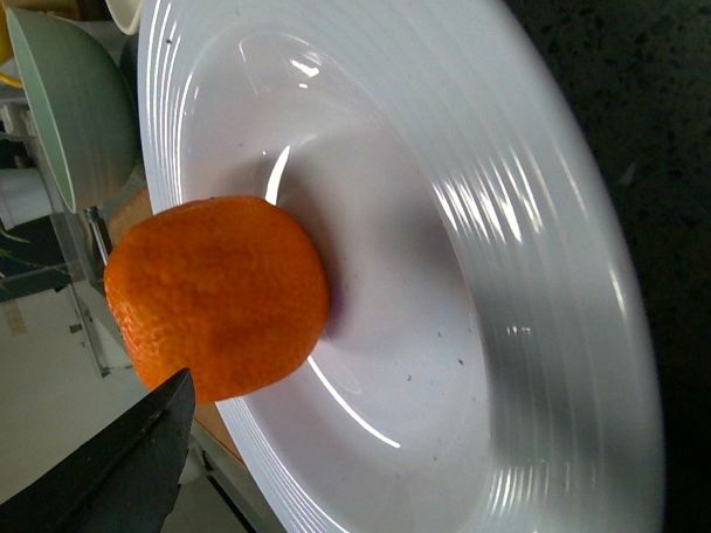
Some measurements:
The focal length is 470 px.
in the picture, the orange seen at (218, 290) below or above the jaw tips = above
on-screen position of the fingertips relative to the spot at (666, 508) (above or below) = above
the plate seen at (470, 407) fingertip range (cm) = 4
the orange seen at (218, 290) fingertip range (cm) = 6
